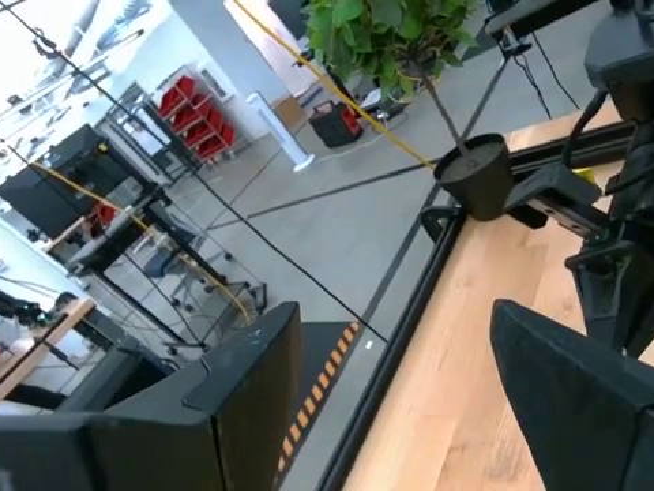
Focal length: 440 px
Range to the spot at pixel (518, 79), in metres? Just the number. 3.140
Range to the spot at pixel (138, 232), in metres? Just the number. 2.700
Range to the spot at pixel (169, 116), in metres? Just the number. 5.461
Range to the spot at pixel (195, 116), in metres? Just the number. 5.542
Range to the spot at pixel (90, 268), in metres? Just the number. 2.597
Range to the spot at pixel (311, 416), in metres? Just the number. 1.896
